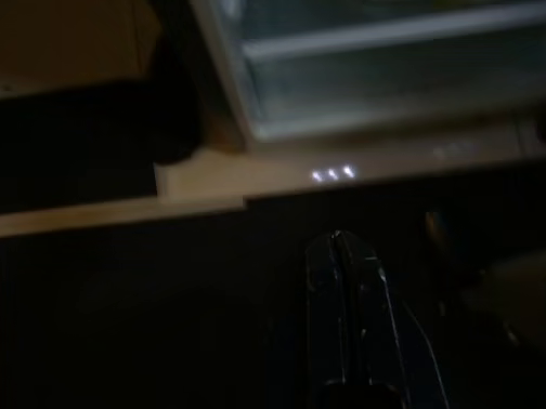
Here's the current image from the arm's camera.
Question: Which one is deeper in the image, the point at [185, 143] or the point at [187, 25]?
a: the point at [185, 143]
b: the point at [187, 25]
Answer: a

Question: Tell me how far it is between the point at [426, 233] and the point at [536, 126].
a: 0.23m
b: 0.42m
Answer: a

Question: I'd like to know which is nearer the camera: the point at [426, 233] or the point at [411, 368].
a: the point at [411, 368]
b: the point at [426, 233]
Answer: a

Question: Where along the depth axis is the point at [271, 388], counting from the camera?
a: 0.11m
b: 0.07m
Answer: b

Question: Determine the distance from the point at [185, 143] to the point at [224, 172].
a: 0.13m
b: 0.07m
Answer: b

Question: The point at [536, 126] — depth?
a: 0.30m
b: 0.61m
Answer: b

